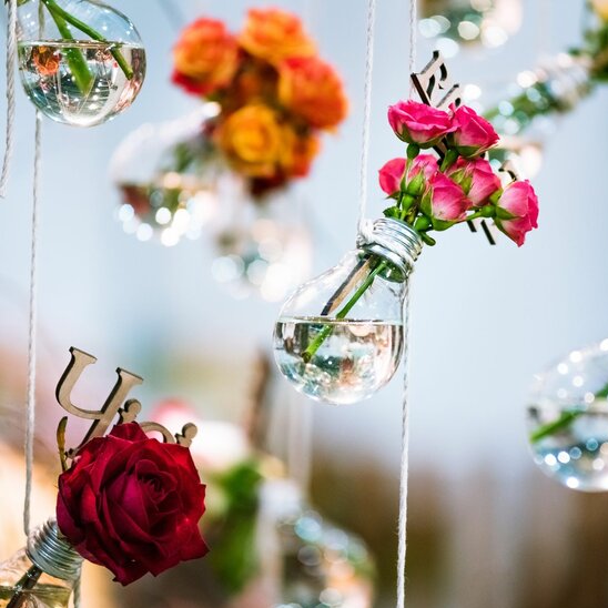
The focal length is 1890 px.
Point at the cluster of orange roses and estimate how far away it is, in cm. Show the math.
Position in the image: (262, 93)
Edges: (215, 20), (308, 171)
Apparent size = √((308 - 215)² + (171 - 20)²) = 177 px
True size ≈ 11.0 cm
Distance = focal length × true size / apparent size = 1890 × 11.0 / 177 = 117.5 cm
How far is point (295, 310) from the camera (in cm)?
70.5
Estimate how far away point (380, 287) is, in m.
0.70
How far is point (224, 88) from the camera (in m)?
1.17
